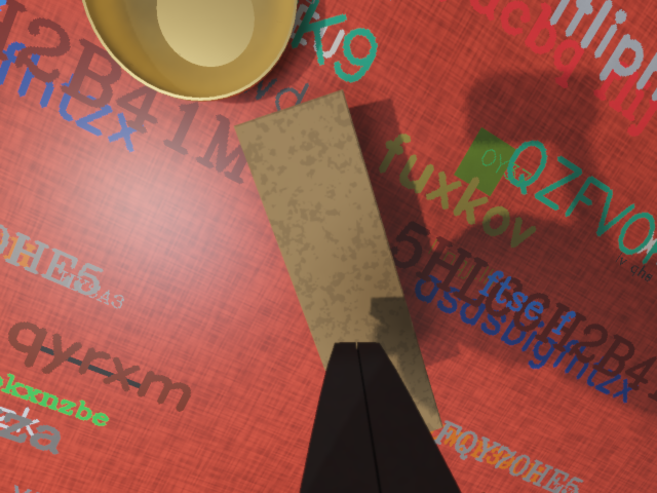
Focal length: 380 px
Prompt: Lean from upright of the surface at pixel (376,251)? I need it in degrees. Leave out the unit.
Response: 90

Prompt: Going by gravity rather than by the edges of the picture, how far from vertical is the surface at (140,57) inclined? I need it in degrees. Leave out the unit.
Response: 37

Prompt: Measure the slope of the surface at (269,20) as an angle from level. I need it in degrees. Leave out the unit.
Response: 41

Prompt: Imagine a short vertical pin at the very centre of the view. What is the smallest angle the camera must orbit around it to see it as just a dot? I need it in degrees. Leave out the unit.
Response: 14

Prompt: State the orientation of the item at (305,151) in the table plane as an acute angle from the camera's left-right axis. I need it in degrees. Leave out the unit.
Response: 72

